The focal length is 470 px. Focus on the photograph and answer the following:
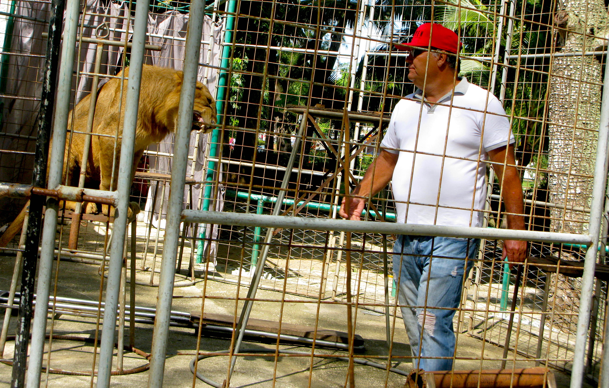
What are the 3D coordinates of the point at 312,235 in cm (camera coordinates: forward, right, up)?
(912, 16, -81)

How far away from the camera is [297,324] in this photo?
4395mm

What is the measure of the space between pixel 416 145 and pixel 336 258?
4.10 meters

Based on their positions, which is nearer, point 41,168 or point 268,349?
point 41,168

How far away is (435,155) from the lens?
2199 millimetres

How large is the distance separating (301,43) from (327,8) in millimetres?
13156

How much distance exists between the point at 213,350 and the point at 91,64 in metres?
5.00

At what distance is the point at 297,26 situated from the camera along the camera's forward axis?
75.6 inches

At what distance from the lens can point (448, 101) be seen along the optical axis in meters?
2.71

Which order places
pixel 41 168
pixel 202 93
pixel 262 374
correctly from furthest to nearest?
pixel 202 93, pixel 262 374, pixel 41 168

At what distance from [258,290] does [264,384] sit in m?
2.61

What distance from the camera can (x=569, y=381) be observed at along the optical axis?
3848mm

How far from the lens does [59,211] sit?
13.8 feet

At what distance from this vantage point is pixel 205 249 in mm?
6547

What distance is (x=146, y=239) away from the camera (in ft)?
19.2

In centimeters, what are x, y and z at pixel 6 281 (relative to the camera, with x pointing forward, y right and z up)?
(460, -293, -86)

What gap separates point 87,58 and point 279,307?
4606 millimetres

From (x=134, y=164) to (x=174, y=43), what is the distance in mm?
3205

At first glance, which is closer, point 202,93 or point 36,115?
point 202,93

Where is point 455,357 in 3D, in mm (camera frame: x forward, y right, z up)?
(2275, 736, -794)

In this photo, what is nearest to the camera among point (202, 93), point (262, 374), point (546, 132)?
point (262, 374)

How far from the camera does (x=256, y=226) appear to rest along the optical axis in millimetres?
1934
